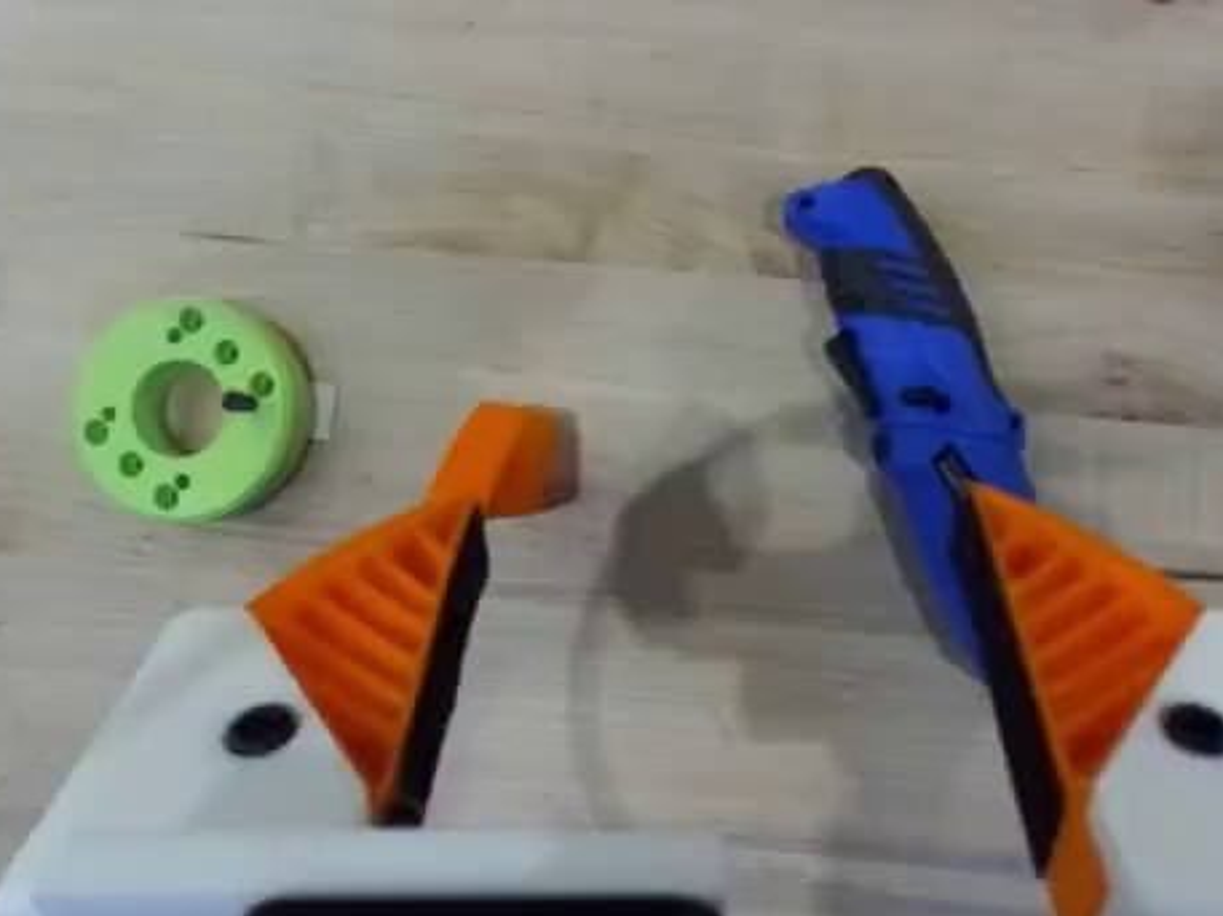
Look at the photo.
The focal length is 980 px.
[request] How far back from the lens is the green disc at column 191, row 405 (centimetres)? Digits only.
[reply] 39.8
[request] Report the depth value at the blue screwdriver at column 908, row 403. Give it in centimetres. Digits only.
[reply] 35.2
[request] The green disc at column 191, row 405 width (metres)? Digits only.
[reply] 0.093
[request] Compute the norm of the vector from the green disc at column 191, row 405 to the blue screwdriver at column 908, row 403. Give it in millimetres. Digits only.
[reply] 286
